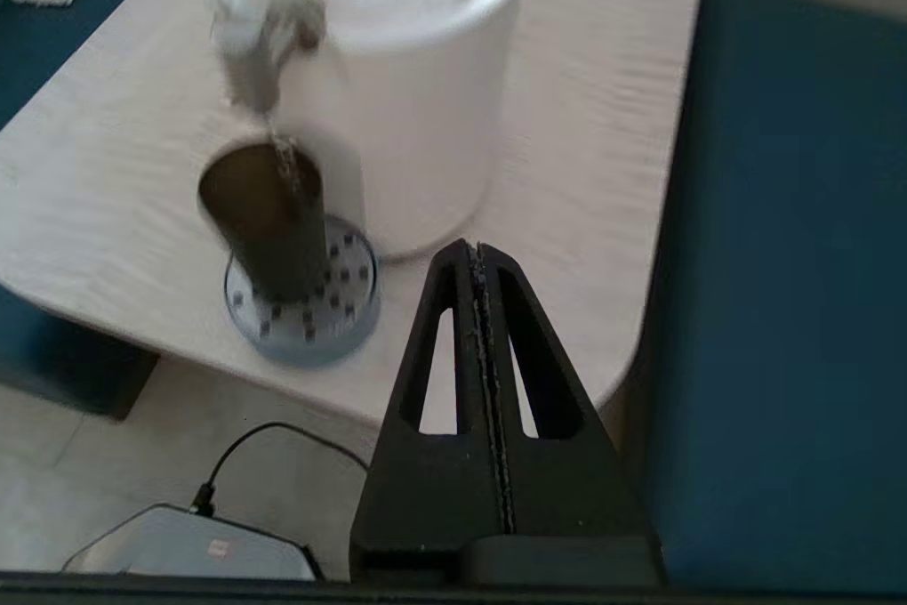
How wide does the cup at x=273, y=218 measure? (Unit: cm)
6.9

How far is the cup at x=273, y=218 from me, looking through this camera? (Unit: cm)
37.9

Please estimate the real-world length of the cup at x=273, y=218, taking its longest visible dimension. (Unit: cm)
10.8

